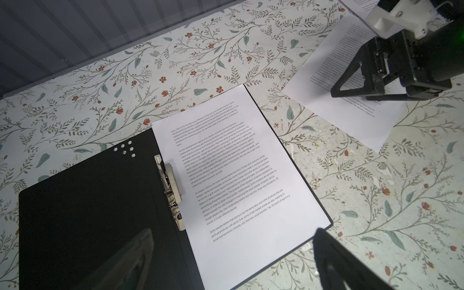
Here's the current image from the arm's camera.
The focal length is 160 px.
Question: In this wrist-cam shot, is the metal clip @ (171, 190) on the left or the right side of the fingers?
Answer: left

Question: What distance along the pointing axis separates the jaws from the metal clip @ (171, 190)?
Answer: 6.4 in

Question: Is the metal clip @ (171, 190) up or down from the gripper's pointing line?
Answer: down

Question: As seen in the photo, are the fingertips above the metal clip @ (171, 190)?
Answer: no

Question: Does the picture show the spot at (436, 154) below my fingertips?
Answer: no

